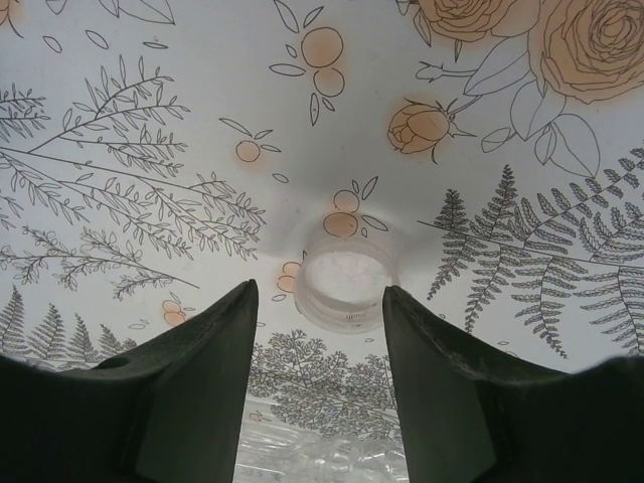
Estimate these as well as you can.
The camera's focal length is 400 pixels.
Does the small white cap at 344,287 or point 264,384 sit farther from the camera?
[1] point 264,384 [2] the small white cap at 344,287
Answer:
1
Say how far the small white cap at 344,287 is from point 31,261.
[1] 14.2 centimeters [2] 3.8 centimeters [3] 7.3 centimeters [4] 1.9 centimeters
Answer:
1
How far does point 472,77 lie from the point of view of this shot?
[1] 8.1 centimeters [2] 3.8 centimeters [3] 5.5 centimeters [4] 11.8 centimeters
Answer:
4
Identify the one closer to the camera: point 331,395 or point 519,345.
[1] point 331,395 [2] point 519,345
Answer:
2
